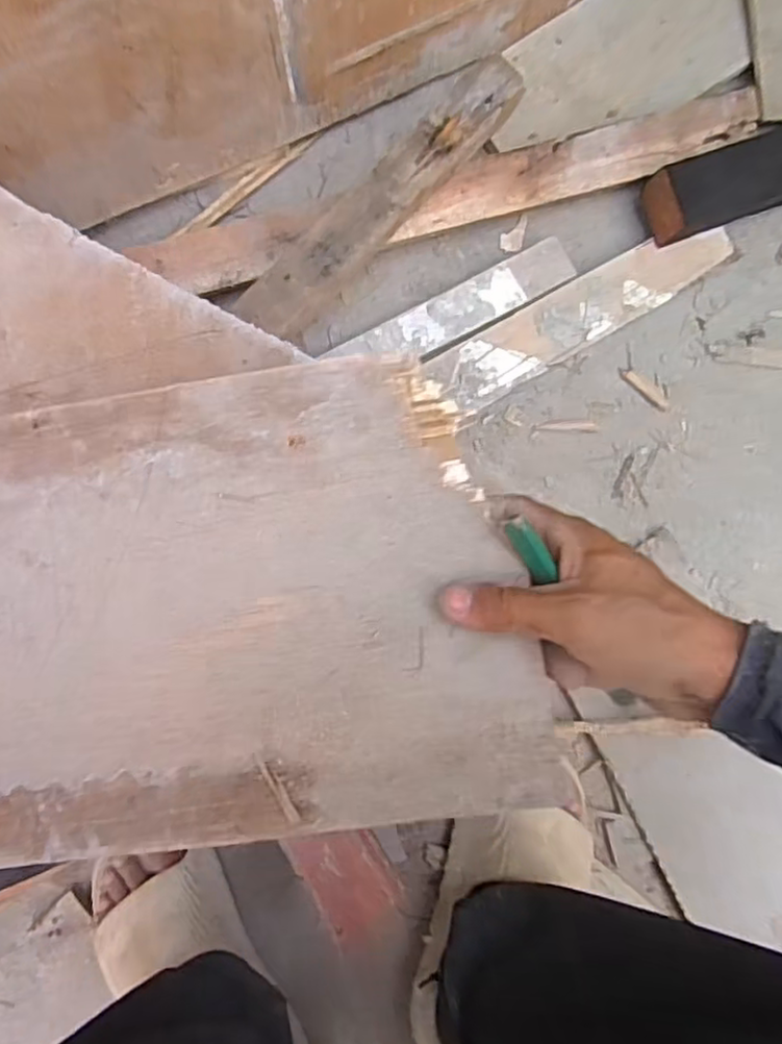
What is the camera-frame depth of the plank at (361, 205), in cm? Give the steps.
Edges: (508, 62), (258, 327)
True span across the line of sight ≈ 32.8 cm
Span in the image = √((508 - 258)² + (327 - 62)²) = 364 px
Focal length ≈ 670 px
Depth = focal length · true span / span in the image = 670 · 32.8 / 364 = 60.4 cm
